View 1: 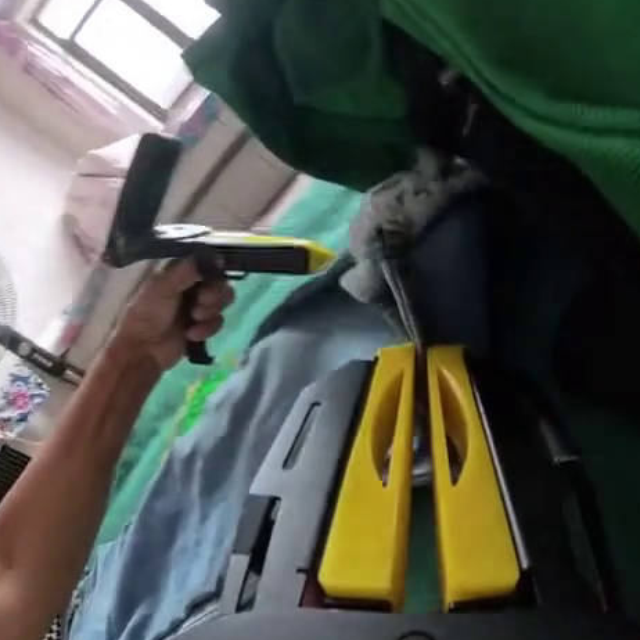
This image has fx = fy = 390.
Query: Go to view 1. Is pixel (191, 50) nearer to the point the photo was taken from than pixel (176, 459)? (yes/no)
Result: Yes
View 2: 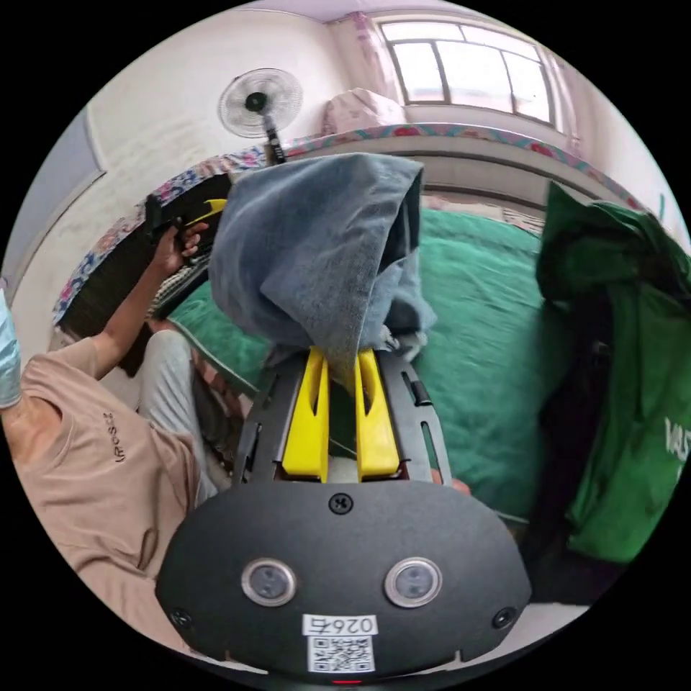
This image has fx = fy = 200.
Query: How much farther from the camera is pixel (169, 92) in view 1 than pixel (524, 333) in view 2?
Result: 2878 millimetres
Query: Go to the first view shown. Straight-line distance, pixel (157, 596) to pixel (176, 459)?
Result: About 172 millimetres
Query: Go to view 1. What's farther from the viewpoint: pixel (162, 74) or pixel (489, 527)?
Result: Pixel (162, 74)
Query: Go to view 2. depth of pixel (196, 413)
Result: About 504 millimetres
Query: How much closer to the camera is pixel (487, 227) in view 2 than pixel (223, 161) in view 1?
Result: 927 millimetres
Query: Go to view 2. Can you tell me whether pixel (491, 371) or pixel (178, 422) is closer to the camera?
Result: Pixel (491, 371)
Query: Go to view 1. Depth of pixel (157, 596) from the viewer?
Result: About 384 millimetres
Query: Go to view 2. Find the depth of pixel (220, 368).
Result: About 441 millimetres
